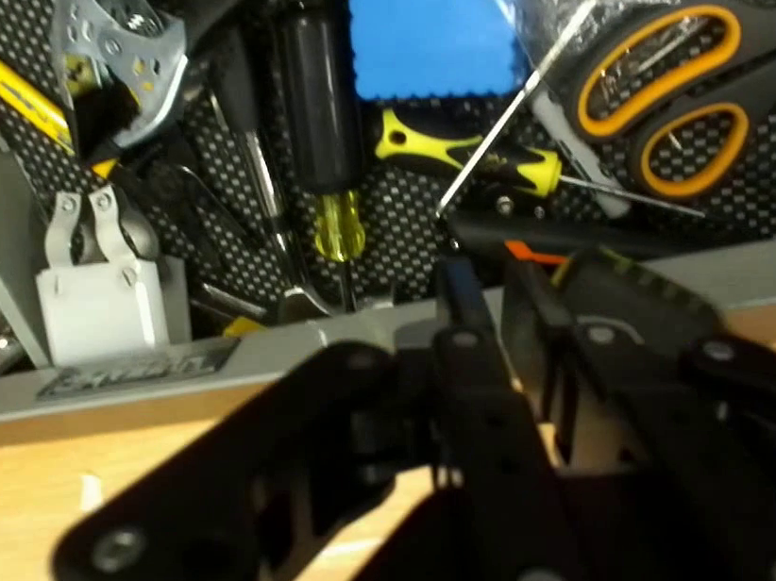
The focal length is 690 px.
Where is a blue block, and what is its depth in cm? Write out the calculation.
Pixel: (430, 28)
Edge pixels: (352, 38), (510, 21)
Apparent size = sqrt((510 - 352)**2 + (38 - 21)**2) = 159 px
Physical size ~ 5.8 cm
Distance = focal length * physical size / apparent size = 690 * 5.8 / 159 = 25.2 cm
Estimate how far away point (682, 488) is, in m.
0.085
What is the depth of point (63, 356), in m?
0.333
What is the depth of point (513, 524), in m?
0.078
